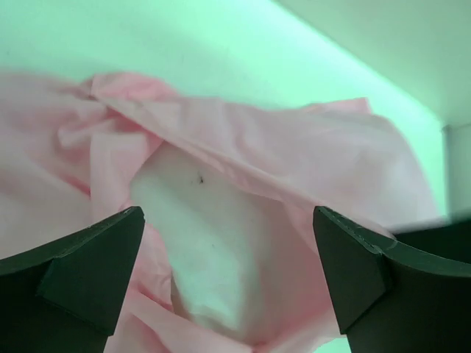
Q1. gripper to the pink fabric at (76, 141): go left or go right?
A1. Left

Q2. How far forward must the end effector still travel before its fingertips draw even with the pink fabric, in inches?
A2. About 6.5 inches

